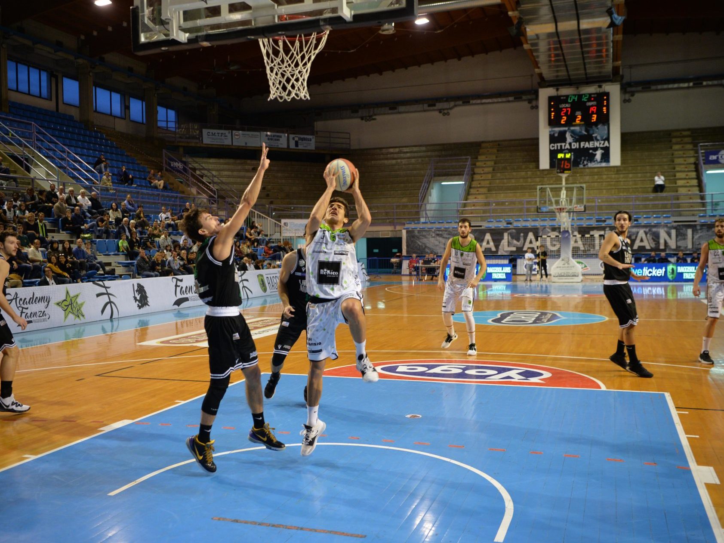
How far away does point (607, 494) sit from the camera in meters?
4.19

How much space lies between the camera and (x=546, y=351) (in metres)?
10.0

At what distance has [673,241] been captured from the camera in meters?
27.5

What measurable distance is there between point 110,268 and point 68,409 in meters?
12.0

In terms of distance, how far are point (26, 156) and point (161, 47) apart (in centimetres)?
1373

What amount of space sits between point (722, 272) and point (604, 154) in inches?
775

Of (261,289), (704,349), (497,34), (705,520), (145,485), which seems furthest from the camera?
(497,34)

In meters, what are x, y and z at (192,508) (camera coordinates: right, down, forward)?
(-1.12, 1.57, 4.05)

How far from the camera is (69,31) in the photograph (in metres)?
28.2

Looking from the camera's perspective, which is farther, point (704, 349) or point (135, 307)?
point (135, 307)

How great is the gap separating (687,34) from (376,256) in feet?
68.3

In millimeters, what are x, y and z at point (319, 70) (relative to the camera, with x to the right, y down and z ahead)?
(-2361, -11259, 34312)

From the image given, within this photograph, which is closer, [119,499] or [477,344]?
[119,499]

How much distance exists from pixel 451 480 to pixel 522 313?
11.3 m

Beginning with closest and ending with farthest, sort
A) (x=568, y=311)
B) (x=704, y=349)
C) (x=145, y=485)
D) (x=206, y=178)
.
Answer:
(x=145, y=485) → (x=704, y=349) → (x=568, y=311) → (x=206, y=178)

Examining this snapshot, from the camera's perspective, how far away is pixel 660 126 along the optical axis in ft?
111

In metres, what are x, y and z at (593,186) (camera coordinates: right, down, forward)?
(11.88, -4.38, 31.46)

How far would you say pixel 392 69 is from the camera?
38126 millimetres

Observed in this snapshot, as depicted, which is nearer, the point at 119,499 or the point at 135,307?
the point at 119,499

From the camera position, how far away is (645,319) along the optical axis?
14.0 metres

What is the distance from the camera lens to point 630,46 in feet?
111

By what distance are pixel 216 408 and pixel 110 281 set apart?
11.8 metres

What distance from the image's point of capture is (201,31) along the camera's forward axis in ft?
35.2
